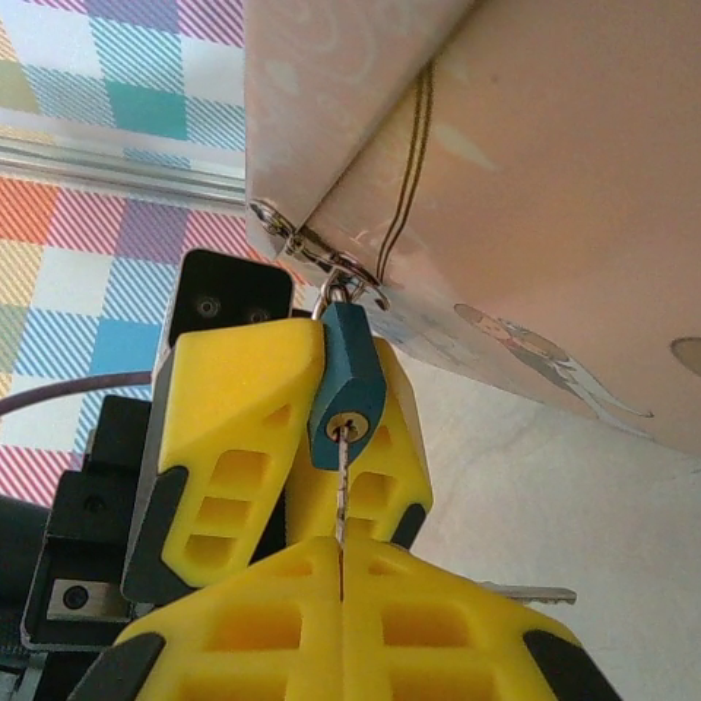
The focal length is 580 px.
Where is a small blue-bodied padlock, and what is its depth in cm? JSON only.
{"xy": [346, 383], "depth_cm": 10.0}
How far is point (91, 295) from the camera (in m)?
0.754
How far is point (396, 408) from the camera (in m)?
0.117
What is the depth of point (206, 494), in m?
0.114
